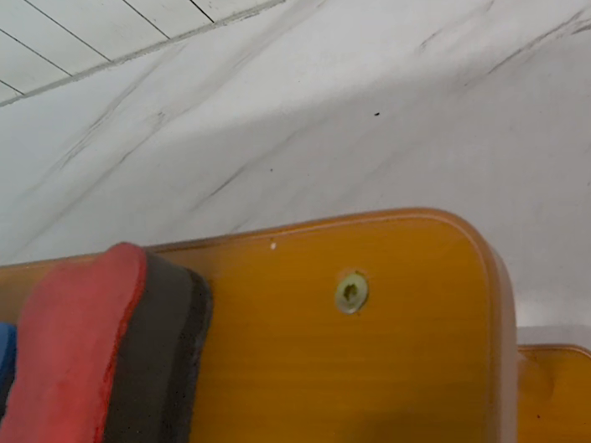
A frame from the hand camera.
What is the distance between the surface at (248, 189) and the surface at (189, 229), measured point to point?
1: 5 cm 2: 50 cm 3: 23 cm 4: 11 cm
1
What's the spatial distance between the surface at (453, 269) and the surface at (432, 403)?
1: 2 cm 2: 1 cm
1
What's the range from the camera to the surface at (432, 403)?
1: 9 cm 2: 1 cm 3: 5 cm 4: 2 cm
1
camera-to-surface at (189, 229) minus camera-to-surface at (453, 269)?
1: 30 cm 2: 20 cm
1
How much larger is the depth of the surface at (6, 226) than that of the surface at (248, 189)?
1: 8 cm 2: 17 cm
2
